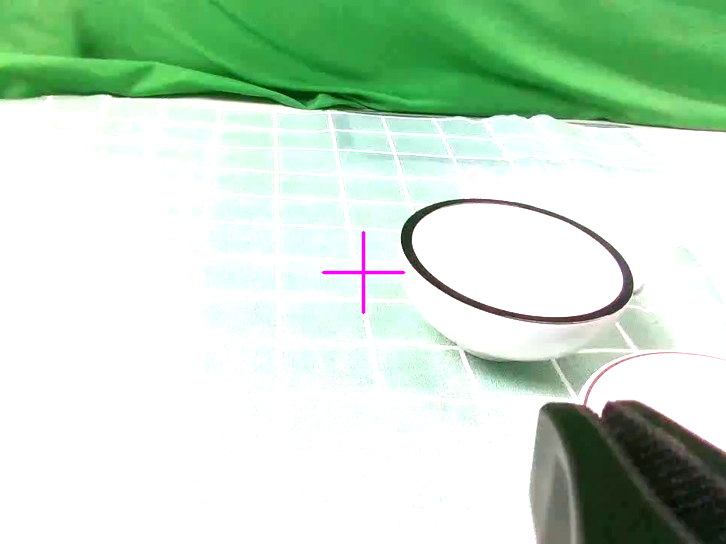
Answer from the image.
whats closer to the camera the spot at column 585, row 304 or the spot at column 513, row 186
the spot at column 585, row 304

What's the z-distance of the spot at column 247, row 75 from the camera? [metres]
~0.610 m

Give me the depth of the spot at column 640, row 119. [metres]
~0.670 m

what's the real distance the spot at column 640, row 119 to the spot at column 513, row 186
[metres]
~0.220 m

